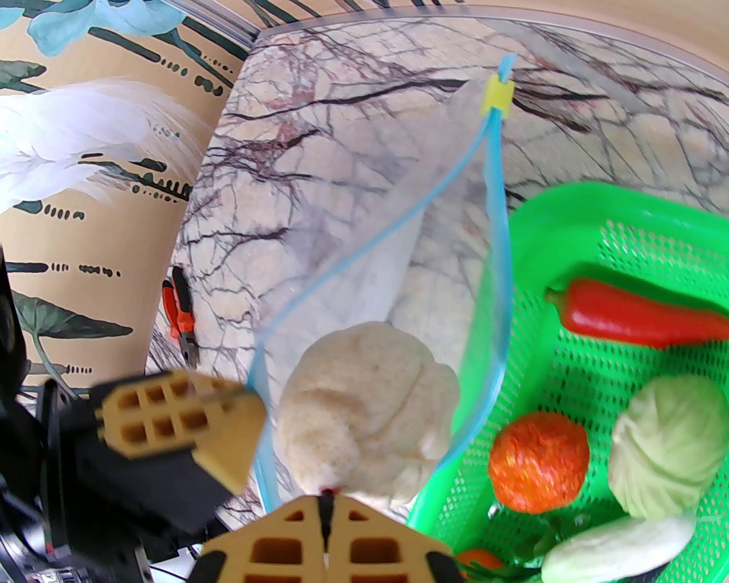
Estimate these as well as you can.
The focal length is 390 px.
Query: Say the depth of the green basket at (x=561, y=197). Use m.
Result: 0.177 meters or so.
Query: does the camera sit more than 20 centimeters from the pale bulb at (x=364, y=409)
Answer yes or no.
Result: No
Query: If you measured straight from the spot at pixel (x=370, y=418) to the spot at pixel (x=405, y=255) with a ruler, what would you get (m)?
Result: Somewhere around 0.245 meters.
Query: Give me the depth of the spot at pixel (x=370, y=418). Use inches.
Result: About 4.3 inches.
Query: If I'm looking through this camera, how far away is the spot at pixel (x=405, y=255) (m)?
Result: 0.337 meters from the camera.
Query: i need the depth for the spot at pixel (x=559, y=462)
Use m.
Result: It's about 0.179 meters away.
